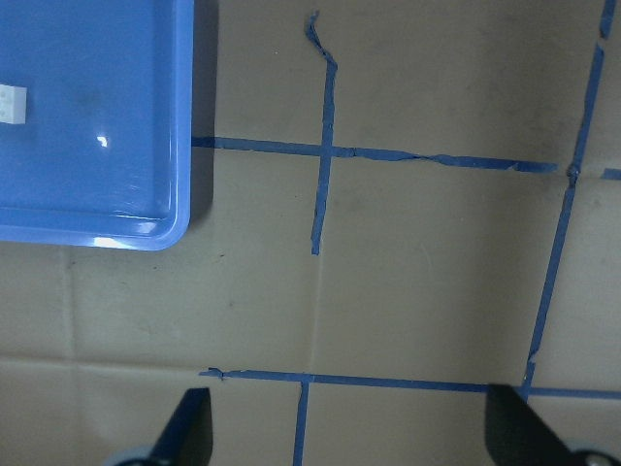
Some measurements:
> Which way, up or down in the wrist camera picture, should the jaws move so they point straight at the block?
Up.
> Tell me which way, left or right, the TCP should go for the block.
Left.
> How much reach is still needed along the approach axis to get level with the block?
Roughly 25.2 cm.
